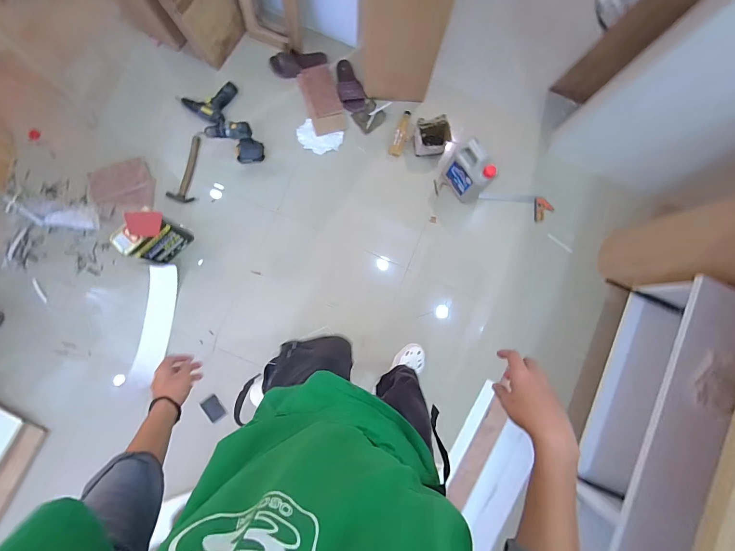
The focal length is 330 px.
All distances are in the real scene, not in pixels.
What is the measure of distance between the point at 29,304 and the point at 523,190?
2.183 m

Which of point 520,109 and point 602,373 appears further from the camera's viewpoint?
point 520,109

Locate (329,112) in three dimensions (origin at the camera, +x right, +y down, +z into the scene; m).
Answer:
(-0.168, -0.713, 1.435)

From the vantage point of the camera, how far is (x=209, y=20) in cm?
129.6

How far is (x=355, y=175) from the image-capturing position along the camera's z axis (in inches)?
57.04

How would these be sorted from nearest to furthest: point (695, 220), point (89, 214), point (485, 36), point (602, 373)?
point (695, 220), point (602, 373), point (89, 214), point (485, 36)

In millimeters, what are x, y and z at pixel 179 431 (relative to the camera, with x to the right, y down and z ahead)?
(-707, 584, 1227)

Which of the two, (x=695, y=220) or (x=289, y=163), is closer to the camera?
(x=695, y=220)

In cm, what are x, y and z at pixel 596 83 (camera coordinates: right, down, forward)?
(94.9, -79.5, 135.7)

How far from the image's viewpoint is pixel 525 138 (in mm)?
1493

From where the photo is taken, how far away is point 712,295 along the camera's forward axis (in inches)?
36.57

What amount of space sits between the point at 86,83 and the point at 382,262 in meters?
1.488

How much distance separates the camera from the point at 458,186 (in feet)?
4.501

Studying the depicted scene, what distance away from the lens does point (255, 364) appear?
4.461 ft

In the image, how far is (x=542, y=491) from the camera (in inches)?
14.41

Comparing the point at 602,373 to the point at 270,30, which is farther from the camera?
the point at 270,30

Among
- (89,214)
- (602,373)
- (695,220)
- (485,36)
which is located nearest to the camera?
(695,220)

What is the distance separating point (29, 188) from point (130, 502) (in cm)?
168.0

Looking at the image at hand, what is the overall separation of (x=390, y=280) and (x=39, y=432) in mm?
1521

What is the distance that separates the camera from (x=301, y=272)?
4.632 feet

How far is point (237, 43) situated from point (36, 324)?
1487mm

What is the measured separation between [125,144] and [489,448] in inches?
80.54

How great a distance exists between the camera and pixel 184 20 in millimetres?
1234
